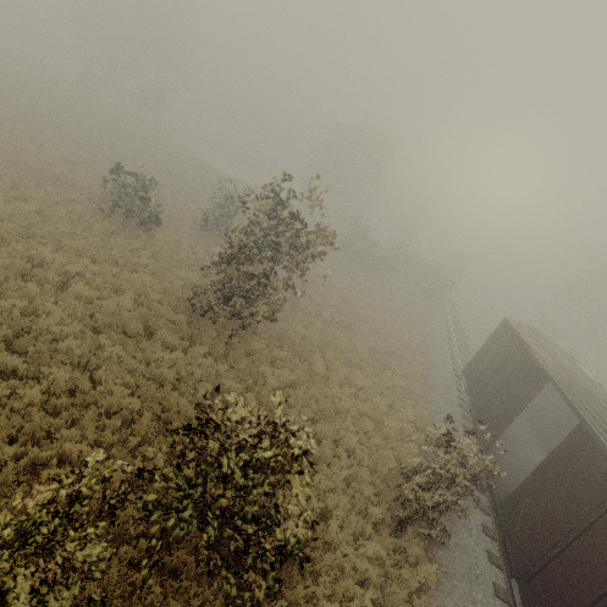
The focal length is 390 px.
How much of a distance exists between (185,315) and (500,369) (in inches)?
530

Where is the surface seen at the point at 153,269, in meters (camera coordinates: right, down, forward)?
(-6.63, -1.52, 17.03)

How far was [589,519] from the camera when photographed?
8.43 meters

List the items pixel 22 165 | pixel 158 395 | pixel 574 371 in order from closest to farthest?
pixel 158 395, pixel 574 371, pixel 22 165

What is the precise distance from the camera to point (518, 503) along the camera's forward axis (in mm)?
10761

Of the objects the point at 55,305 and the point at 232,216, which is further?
the point at 232,216

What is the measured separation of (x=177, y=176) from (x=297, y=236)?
1011 inches

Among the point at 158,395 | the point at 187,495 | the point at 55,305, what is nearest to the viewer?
the point at 187,495

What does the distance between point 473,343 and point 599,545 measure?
27.5 m

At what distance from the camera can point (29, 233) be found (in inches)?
585

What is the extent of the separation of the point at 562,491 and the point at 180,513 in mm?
8801

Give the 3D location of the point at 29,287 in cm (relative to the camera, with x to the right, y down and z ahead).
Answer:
(-817, -48, 1147)

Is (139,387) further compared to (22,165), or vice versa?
(22,165)

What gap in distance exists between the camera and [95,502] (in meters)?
7.25

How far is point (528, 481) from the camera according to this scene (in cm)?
1092

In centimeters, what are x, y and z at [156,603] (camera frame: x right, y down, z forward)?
(-257, 524, 690)

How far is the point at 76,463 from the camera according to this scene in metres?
8.15

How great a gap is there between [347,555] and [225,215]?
772 inches

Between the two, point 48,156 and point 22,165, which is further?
point 48,156
